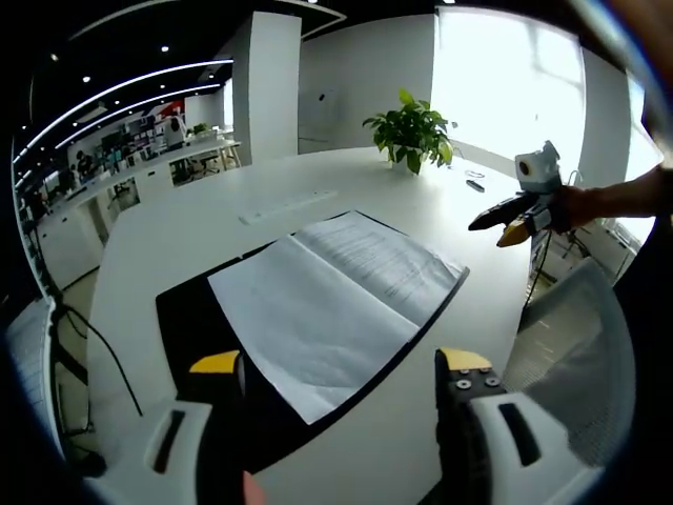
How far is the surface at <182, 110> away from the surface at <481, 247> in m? 8.02m
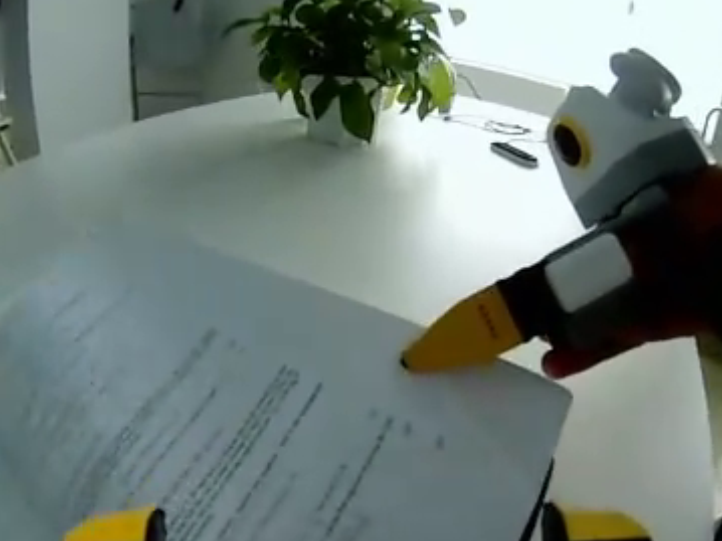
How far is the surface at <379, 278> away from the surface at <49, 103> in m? 2.67m
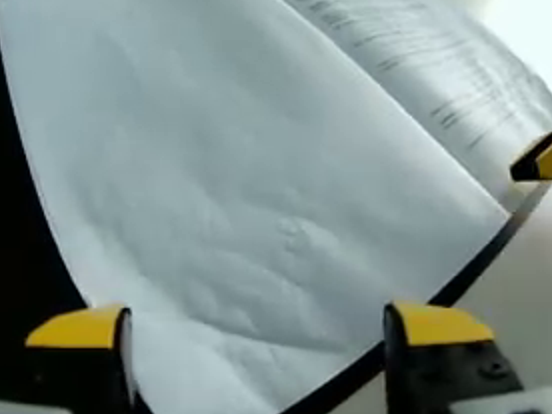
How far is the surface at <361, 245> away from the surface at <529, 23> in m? 0.41m
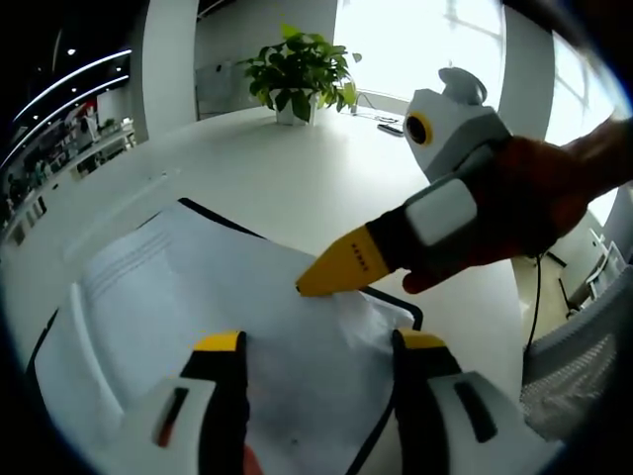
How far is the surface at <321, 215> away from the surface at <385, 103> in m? 2.10m
